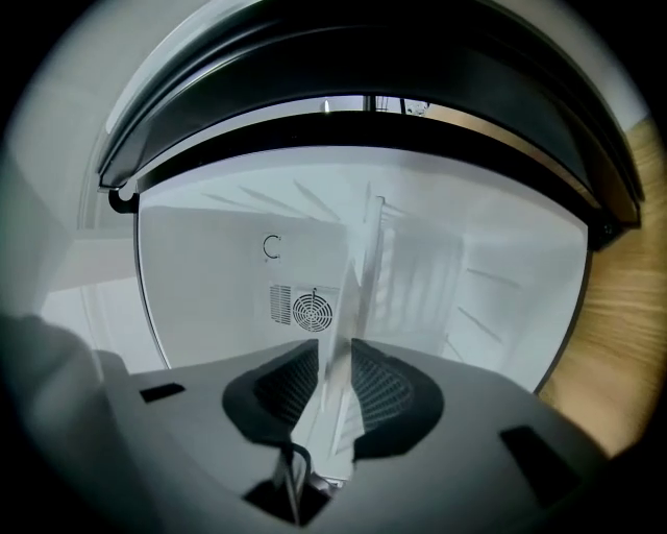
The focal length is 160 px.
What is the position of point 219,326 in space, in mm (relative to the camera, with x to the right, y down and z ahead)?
(-192, 104, 219)

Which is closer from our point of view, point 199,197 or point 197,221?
point 199,197

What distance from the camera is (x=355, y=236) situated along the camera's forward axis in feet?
0.86

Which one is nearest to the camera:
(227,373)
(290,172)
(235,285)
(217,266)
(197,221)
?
(227,373)

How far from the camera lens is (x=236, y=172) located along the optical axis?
71 mm

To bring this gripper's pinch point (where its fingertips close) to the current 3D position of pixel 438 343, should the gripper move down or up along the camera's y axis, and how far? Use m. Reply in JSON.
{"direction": "down", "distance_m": 0.101}

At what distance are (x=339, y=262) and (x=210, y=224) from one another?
214 mm

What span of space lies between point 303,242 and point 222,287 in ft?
0.52

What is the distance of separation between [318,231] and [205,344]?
0.870 ft

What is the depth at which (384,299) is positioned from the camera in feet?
0.88

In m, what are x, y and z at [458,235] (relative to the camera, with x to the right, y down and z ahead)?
(0.206, -0.049, 0.221)

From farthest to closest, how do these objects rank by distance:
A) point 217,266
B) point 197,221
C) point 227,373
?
point 217,266 → point 197,221 → point 227,373

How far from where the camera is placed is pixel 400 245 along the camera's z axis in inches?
9.66

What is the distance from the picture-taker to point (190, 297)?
6.70 inches

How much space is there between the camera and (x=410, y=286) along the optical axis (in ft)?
0.84

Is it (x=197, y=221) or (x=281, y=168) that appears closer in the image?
(x=281, y=168)

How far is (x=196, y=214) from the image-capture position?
16.5 centimetres

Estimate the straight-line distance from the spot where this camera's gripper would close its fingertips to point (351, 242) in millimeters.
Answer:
185

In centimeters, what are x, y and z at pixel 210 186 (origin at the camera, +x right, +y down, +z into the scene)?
(-9.8, -6.2, 9.8)

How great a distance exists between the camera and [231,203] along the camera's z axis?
0.13m

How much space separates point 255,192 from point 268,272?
22.4 centimetres

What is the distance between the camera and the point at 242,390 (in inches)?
1.74

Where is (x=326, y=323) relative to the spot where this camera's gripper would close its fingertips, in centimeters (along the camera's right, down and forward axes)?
(-0.8, 6.2, 18.8)

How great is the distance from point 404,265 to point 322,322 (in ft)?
0.61

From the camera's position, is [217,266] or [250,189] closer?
[250,189]

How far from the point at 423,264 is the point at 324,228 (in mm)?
179

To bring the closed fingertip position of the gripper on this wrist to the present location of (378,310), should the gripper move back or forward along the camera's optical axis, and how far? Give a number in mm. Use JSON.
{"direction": "forward", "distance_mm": 166}
